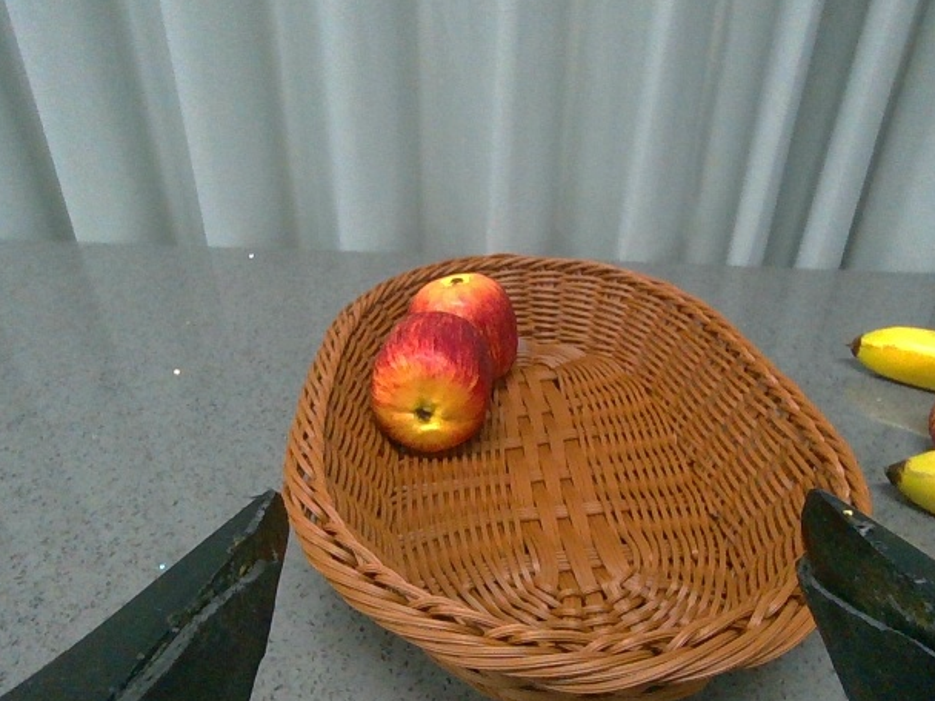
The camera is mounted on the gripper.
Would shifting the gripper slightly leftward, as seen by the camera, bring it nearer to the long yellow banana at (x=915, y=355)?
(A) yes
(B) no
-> B
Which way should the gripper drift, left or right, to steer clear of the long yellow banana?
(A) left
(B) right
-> A
